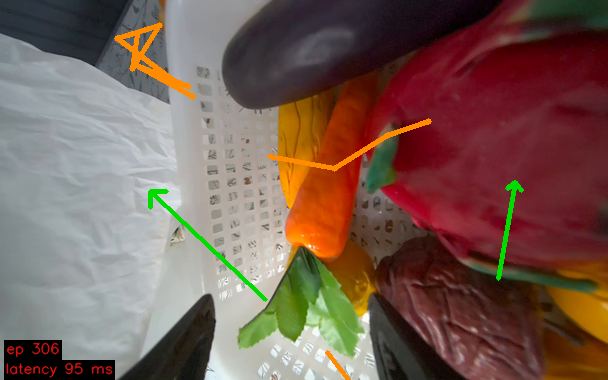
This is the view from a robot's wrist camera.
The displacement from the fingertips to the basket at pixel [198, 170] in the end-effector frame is 6.5 cm left, 2.9 cm up and 7.7 cm forward.
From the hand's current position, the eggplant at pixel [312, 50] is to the right.
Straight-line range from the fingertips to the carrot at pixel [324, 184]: 6.4 cm.
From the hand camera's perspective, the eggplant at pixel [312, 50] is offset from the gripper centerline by 9.6 cm up.
